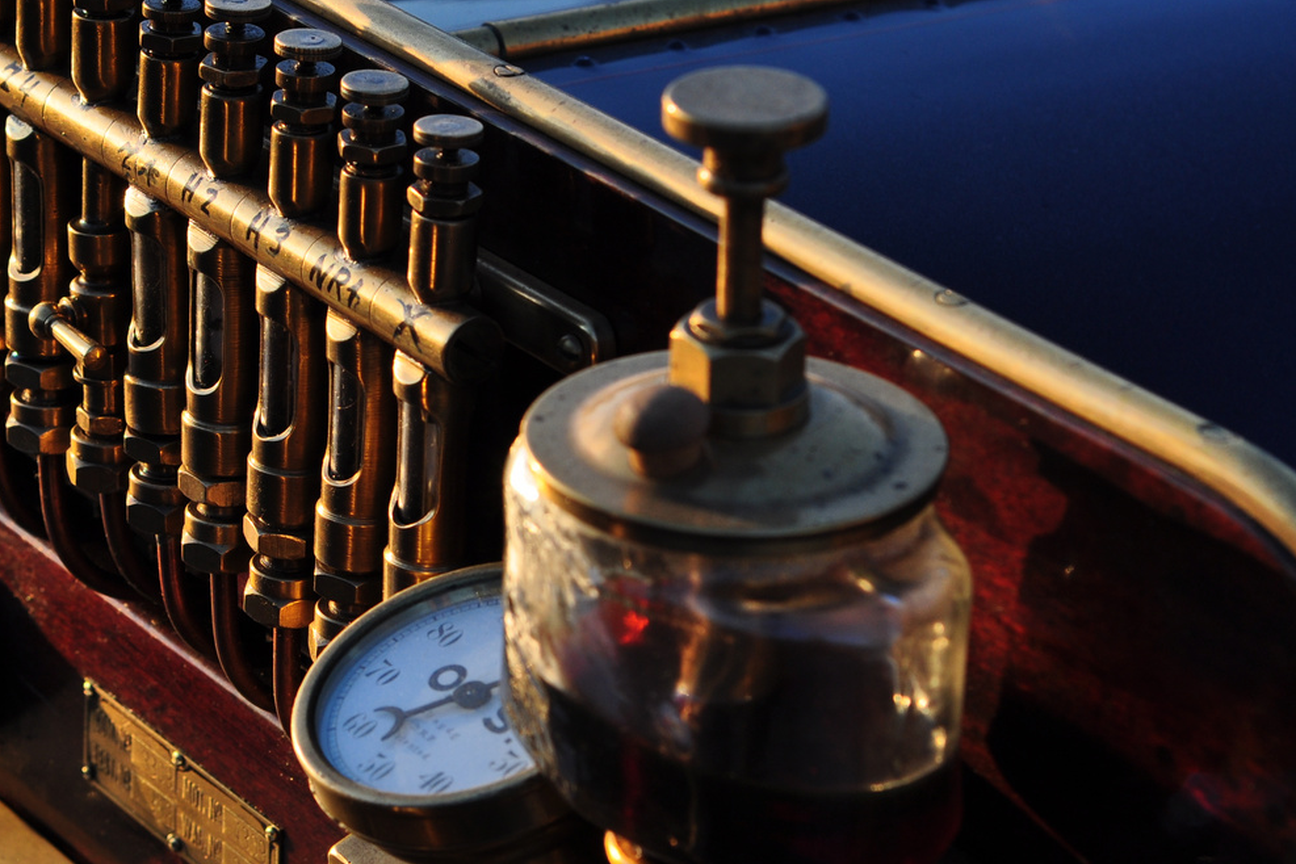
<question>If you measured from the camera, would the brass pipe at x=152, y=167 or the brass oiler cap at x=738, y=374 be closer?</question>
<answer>the brass oiler cap</answer>
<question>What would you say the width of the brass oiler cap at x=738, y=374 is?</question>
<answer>0.090 m</answer>
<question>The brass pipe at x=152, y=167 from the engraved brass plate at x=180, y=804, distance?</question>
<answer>0.196 m</answer>
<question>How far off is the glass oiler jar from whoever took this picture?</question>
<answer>0.667 m</answer>
